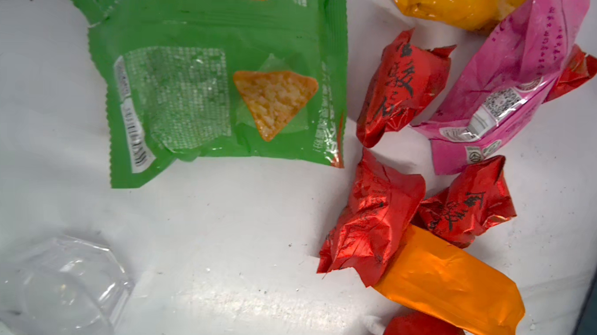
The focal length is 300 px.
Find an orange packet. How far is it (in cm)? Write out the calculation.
Pixel: (437, 281)
Edge pixels: (441, 319), (474, 257)
Size in pixels = sqrt((474 - 441)**2 + (319 - 257)**2) = 70 px
True size ~ 4.8 cm
Depth = focal length * true size / size in pixels = 300 * 4.8 / 70 = 20.6 cm
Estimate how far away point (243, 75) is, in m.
0.141
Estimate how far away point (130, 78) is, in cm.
13.1
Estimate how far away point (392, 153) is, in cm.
22.2
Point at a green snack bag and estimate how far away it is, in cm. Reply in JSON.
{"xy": [218, 36], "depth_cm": 13.3}
